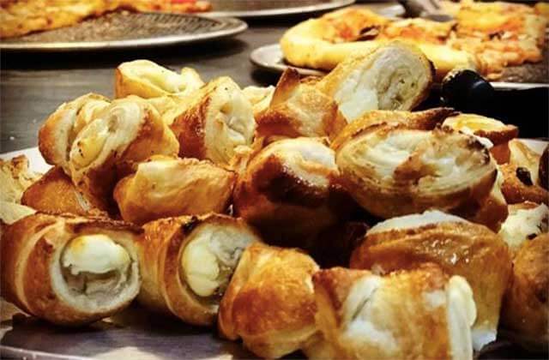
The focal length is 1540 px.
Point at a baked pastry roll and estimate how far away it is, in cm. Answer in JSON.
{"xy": [413, 168], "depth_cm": 60.4}
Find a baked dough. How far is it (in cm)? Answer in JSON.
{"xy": [357, 39], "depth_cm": 162.5}
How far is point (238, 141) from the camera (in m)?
0.732
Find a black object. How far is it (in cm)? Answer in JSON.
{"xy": [467, 92], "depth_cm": 82.4}
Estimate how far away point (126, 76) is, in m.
0.780
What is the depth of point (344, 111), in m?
0.729
